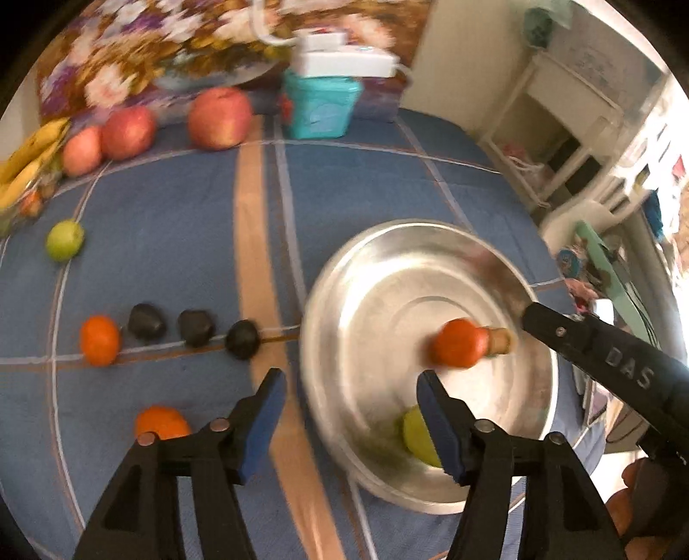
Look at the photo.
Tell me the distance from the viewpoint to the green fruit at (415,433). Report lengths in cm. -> 15.0 cm
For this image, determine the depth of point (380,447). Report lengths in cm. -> 16.2 cm
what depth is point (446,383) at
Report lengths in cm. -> 20.0 cm
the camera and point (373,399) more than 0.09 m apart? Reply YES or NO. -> YES
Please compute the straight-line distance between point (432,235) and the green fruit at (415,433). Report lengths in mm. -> 163 mm
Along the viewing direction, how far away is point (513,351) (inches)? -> 8.8 in
